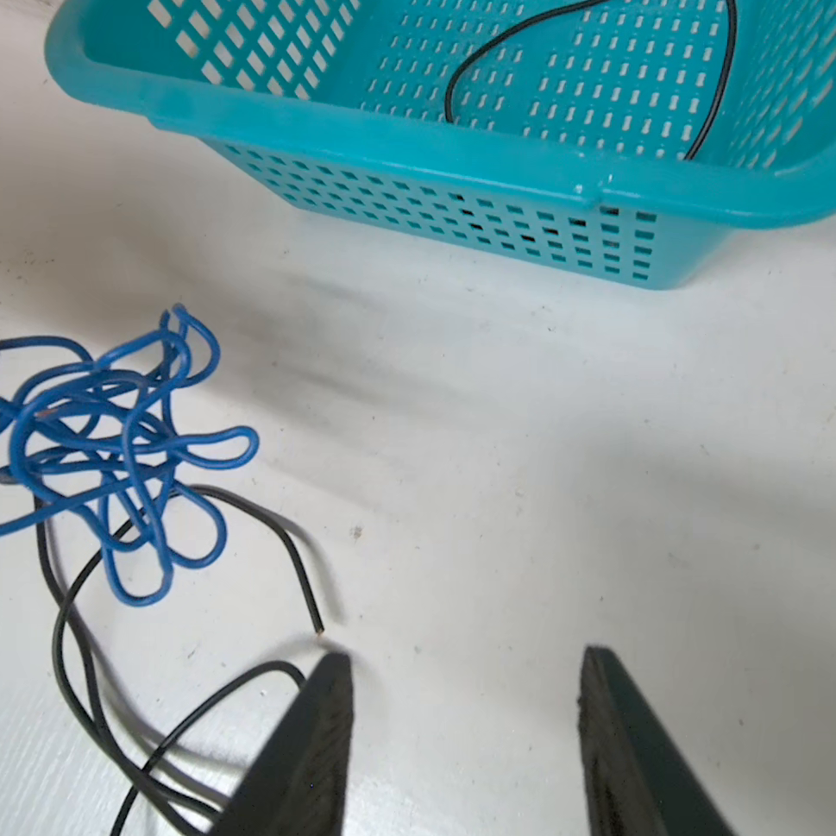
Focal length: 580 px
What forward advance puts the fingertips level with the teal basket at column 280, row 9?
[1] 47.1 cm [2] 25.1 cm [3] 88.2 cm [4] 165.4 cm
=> 2
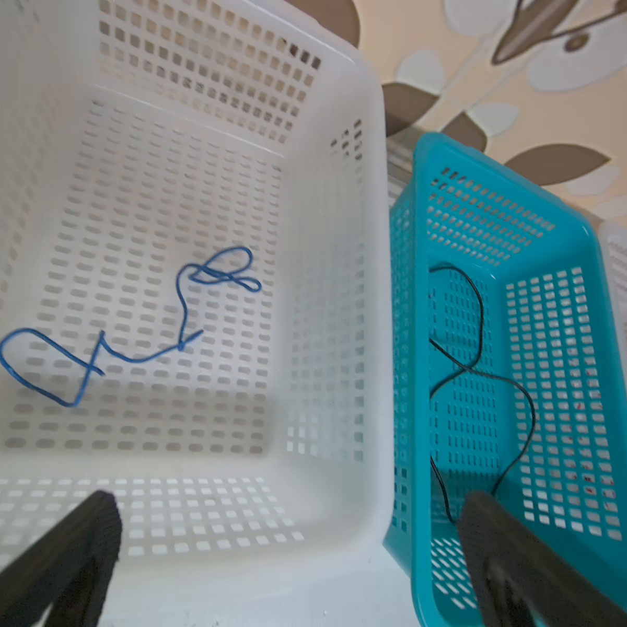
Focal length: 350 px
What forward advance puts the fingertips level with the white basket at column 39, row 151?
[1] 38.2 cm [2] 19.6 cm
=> 2
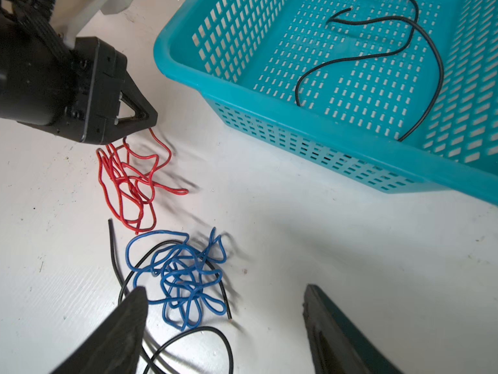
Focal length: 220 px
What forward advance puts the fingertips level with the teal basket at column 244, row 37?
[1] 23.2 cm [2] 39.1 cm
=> 1
